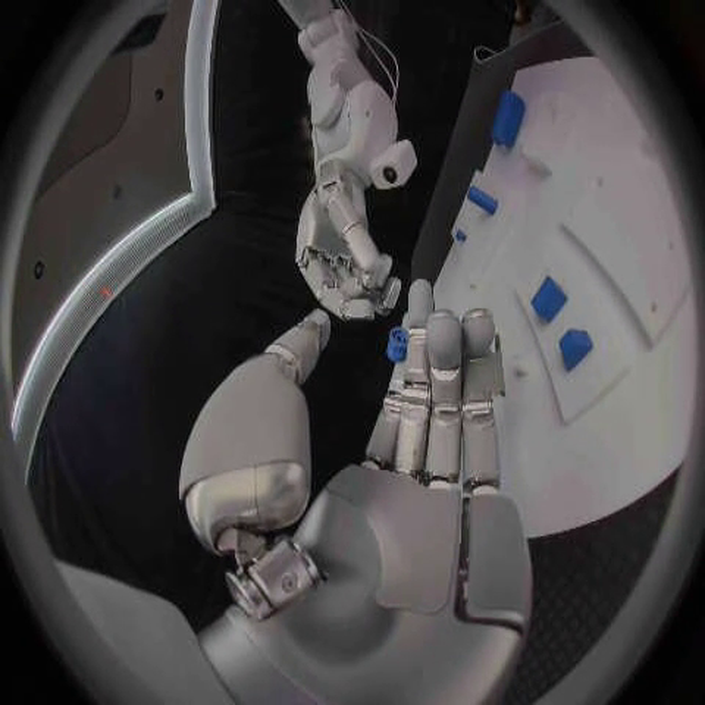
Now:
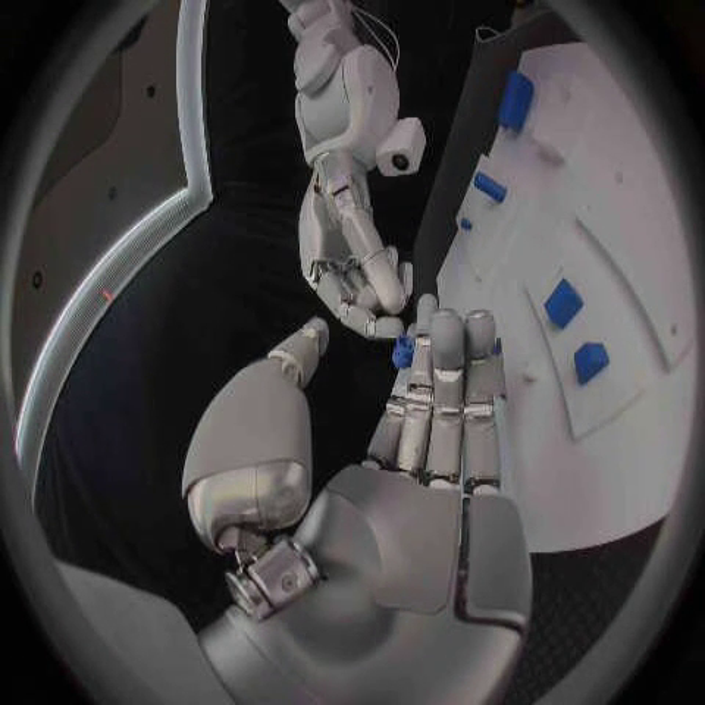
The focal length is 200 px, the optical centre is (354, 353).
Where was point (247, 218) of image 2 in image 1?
[249, 227]
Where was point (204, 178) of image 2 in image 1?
[208, 186]
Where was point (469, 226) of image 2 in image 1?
[463, 238]
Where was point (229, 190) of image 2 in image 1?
[232, 199]
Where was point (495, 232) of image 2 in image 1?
[488, 242]
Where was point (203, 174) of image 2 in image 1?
[207, 181]
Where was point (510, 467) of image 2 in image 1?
[507, 460]
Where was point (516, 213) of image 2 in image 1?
[506, 223]
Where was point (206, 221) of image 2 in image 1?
[208, 228]
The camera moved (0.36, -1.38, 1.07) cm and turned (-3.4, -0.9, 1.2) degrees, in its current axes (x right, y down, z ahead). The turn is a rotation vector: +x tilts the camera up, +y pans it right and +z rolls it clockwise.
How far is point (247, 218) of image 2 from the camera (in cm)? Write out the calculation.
Same point in image 1: (249, 227)
Lens distortion: too large to triangulate
Depth ≈ 142.4 cm
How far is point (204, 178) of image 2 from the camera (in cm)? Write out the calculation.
Same point in image 1: (208, 186)
Lens distortion: too large to triangulate
Depth ≈ 120.6 cm
